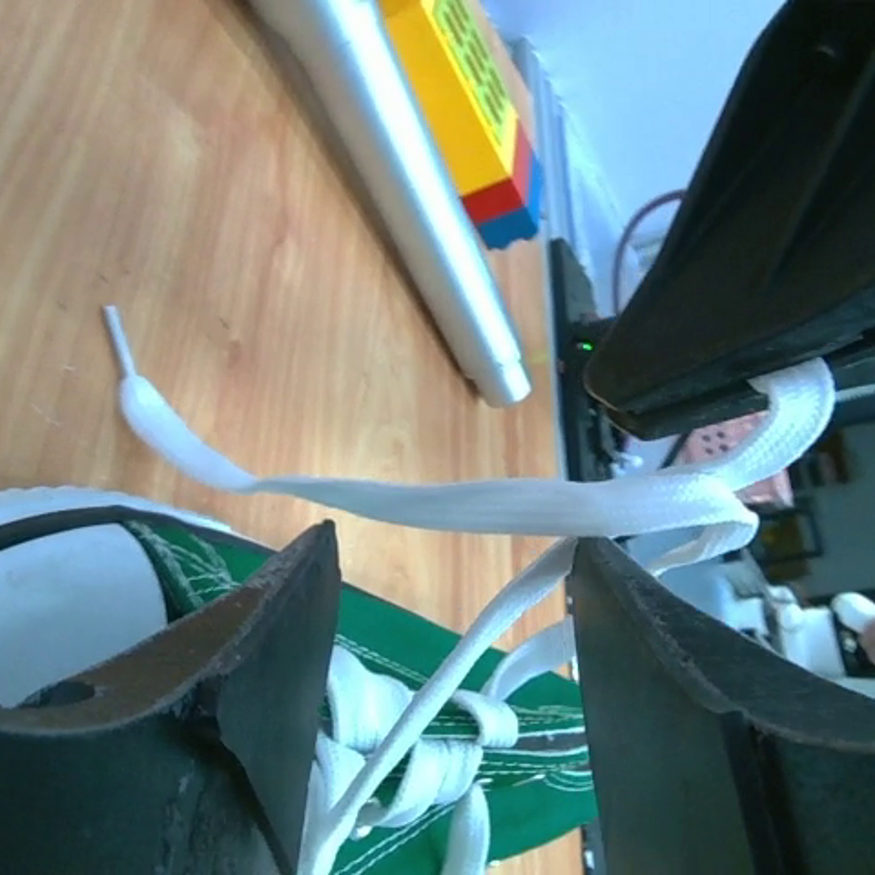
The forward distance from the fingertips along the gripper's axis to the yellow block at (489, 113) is 29.9 centimetres.
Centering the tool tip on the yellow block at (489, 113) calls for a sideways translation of 1.4 centimetres right.
